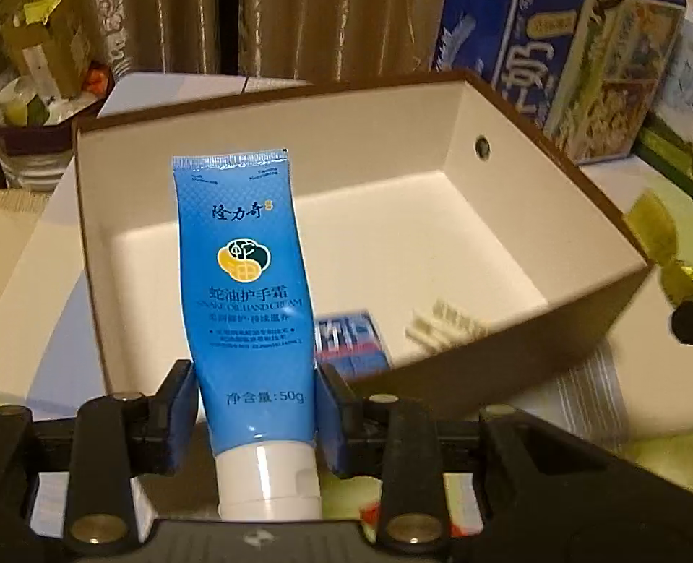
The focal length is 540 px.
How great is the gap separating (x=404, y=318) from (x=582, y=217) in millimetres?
159

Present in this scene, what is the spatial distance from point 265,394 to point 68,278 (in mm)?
314

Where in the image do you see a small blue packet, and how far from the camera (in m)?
(351,342), 0.351 m

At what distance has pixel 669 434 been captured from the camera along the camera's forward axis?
0.37 m

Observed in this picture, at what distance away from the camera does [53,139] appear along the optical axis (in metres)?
0.91

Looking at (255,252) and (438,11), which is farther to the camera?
(438,11)

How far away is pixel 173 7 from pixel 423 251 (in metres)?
1.28

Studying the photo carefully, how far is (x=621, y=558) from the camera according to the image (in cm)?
5.5

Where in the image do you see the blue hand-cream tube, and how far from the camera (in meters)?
(246, 291), 0.158 meters

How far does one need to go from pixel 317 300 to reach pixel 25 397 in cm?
22.7

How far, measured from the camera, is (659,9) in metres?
0.45

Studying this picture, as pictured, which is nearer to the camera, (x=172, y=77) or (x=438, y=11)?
(x=172, y=77)

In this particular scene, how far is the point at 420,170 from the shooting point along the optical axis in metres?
0.53

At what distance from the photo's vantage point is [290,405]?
0.14m

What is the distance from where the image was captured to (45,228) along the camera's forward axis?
16.38 inches

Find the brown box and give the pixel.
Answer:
[597, 212]

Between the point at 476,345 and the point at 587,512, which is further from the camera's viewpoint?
the point at 476,345

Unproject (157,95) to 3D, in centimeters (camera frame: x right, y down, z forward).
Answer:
(-21.8, -21.8, 57.8)

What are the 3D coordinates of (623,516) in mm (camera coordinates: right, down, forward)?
(39, 33, 63)

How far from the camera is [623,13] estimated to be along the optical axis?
1.435 feet
